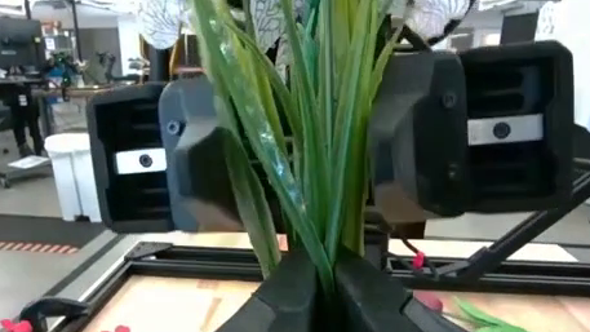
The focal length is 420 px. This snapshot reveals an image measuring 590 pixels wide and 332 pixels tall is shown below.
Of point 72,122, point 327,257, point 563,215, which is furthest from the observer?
point 72,122

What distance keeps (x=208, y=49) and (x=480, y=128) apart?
3.86 inches

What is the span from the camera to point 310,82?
113 millimetres

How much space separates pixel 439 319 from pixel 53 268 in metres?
2.674

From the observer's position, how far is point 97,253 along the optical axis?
2457 millimetres

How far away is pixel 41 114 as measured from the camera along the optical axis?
4.142m

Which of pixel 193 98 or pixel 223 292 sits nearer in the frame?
pixel 193 98

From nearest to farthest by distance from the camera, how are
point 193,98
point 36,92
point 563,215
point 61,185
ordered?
point 193,98 → point 563,215 → point 61,185 → point 36,92

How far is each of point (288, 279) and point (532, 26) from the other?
15.947ft

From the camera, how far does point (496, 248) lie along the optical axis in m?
0.583

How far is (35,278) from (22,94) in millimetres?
2522

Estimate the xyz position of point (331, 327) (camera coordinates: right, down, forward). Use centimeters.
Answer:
(0.8, 3.6, 9.1)

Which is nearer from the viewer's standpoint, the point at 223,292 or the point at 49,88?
the point at 223,292

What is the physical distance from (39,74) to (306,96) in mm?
4546

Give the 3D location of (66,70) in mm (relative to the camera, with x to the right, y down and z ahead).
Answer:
(-2359, -984, 4259)

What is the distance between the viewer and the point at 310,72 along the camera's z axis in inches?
4.46

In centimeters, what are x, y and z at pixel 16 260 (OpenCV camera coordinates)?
(-163.6, 55.1, 235.3)

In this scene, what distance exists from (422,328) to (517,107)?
0.377 feet

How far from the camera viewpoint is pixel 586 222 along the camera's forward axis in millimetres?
3058

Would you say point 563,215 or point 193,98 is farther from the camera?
point 563,215

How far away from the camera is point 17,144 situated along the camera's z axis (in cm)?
418.5

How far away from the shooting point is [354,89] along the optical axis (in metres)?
0.111

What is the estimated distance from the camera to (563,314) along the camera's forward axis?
0.538 m
